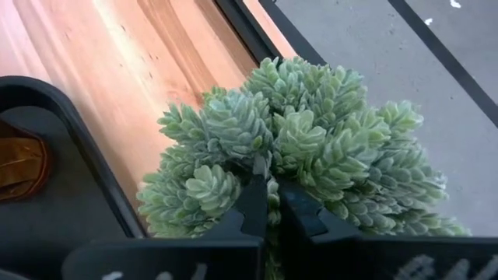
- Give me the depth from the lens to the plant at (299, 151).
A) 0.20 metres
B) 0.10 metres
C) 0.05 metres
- B
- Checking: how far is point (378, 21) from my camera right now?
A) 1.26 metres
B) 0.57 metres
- A
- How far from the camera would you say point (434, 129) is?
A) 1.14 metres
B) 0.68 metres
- A
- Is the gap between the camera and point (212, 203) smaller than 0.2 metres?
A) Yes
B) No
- A
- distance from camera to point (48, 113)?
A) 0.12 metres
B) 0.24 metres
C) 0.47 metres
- B
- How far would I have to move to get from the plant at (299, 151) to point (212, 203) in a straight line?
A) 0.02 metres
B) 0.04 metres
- B
